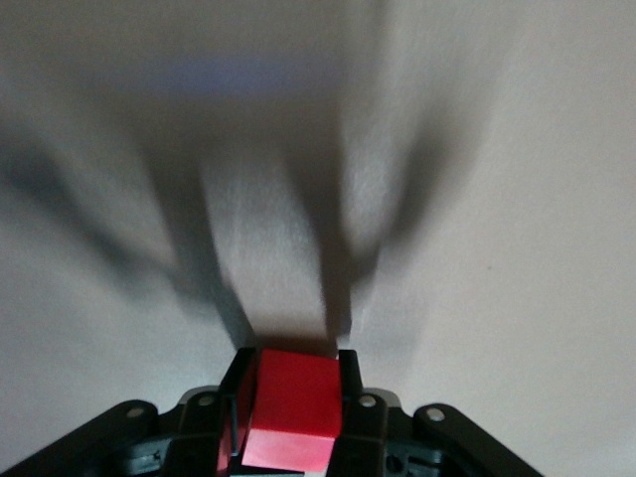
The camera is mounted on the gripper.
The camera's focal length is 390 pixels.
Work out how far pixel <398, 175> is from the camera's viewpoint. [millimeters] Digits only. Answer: 110
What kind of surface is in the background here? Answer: It's a plain, pale greyish-white surface with shadows cast across it.
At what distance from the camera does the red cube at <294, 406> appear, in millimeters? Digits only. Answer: 132
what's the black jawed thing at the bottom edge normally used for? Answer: Gripping and picking up objects
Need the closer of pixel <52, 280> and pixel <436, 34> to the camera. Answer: pixel <436, 34>
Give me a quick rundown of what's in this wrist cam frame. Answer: A black two-finger gripper at the bottom of the frame is holding a red block between its jaws. Behind it is a plain pale surface with blurry dark shadows fanning out and a faint bluish patch near the top. Nothing else is lying around in view.
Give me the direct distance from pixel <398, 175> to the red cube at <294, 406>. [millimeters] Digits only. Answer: 85
